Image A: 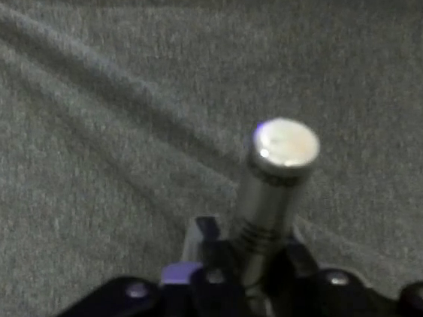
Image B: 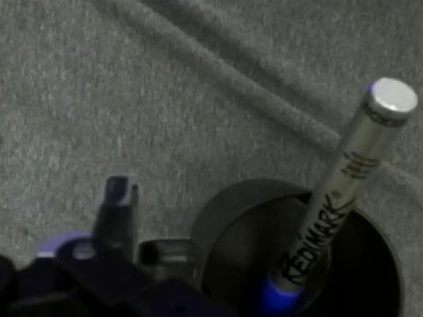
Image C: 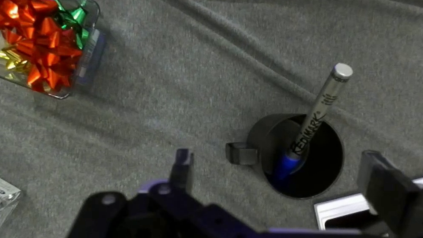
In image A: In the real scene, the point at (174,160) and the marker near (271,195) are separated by 0.196 m, point to point.
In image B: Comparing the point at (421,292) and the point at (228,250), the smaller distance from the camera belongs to the point at (228,250).
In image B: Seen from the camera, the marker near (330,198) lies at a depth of 0.233 m.
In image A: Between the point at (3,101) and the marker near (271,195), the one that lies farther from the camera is the point at (3,101).
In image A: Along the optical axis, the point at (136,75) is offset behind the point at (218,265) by 0.188 m.
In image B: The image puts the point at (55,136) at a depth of 0.334 m.
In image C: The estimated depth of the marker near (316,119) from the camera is 0.302 m.
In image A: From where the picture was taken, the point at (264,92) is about 0.334 m away.
